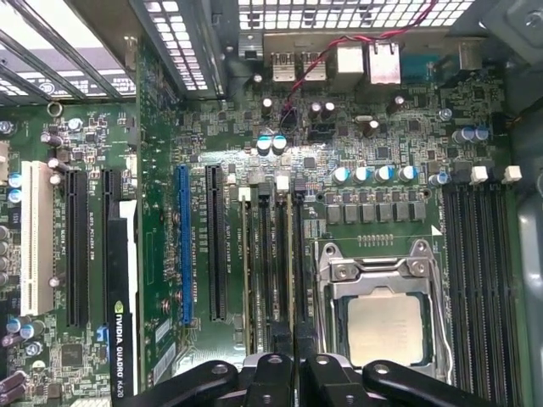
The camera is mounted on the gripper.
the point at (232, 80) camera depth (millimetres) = 207
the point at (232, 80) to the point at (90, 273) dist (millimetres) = 144
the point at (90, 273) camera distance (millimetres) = 197
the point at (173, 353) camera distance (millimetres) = 166
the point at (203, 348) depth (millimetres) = 196
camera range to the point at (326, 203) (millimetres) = 204
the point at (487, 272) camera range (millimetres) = 201
